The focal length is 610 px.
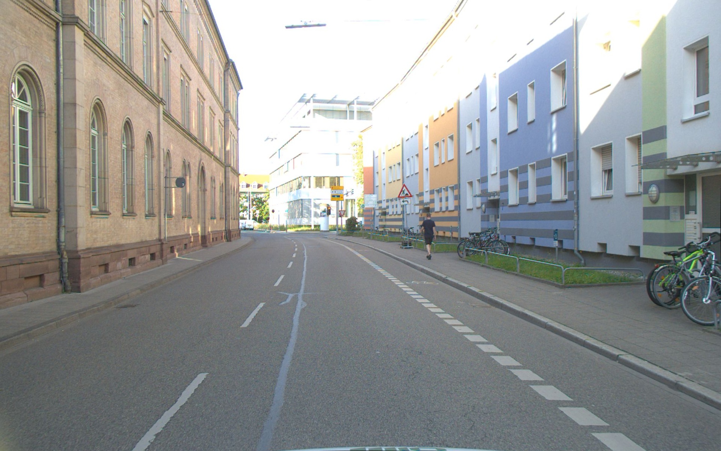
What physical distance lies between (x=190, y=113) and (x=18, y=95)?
793 inches

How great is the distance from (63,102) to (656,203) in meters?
13.6

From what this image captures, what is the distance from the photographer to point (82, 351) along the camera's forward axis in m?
8.10

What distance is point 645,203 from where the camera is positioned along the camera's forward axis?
14.1m

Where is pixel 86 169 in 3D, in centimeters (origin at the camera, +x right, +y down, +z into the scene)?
(-671, -120, 1455)

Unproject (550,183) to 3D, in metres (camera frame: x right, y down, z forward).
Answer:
(6.08, -1.22, 20.05)

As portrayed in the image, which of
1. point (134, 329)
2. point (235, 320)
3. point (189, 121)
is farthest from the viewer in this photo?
point (189, 121)

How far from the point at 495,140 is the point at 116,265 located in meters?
16.9

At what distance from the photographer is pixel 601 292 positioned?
1242 cm

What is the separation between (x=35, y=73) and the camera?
41.5ft

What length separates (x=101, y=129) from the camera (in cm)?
1635

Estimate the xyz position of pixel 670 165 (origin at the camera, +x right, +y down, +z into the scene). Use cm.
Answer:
(634, -113, 1265)

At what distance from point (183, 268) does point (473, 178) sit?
15.3m

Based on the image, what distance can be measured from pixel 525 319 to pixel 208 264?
53.6 feet

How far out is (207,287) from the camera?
51.5 feet

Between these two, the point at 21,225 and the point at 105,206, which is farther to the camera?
the point at 105,206

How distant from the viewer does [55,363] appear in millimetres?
7368

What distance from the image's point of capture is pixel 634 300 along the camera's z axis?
11362 mm

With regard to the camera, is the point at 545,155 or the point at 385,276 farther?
the point at 545,155

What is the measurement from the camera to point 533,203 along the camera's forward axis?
21.7m

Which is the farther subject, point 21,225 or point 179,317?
point 21,225

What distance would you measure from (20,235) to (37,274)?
0.90m

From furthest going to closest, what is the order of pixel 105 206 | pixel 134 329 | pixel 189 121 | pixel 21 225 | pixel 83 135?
1. pixel 189 121
2. pixel 105 206
3. pixel 83 135
4. pixel 21 225
5. pixel 134 329
